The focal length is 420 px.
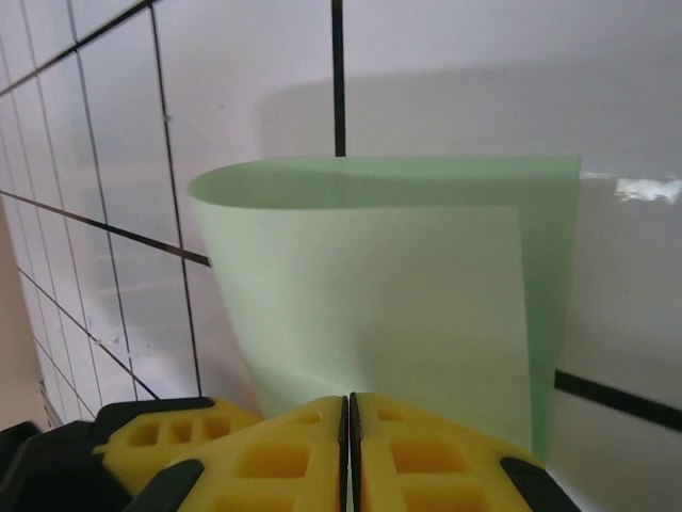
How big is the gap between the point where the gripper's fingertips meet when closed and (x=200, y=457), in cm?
3.8

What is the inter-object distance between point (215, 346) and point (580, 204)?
5.99 inches

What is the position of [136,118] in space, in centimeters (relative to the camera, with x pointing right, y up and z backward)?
(-9.3, 6.5, -19.1)

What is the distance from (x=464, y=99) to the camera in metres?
0.082

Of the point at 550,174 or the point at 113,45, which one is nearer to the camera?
the point at 550,174

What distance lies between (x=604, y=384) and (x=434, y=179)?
0.164 ft

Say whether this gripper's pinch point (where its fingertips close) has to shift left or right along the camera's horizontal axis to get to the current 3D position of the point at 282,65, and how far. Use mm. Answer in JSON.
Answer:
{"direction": "left", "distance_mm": 18}

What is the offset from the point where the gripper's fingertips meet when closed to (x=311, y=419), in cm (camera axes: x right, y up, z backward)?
(-0.7, 0.5, 1.5)

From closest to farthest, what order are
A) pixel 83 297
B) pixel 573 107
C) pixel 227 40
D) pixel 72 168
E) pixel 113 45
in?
pixel 573 107 → pixel 227 40 → pixel 113 45 → pixel 72 168 → pixel 83 297

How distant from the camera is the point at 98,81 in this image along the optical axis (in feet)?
0.704

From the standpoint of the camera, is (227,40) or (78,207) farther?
(78,207)

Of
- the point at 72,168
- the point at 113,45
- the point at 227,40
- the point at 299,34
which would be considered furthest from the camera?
the point at 72,168

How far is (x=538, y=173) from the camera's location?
75mm

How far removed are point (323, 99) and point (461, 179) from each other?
1.75 inches

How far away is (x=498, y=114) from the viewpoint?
0.078 m

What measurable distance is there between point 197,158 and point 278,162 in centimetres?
5.3

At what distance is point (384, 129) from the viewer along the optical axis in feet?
0.316

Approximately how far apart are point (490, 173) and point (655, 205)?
1.06 inches

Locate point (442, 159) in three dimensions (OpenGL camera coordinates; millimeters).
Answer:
(21, 21, -87)

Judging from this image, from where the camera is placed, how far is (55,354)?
1.585 ft

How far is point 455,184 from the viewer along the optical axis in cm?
8.6

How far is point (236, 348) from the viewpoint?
0.169m

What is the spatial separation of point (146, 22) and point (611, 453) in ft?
0.664

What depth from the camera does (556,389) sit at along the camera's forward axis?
8.0 cm

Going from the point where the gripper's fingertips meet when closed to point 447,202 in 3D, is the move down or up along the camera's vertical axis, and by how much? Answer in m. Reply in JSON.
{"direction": "up", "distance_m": 0.047}

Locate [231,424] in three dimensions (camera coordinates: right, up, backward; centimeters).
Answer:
(-3.8, -5.8, -14.8)
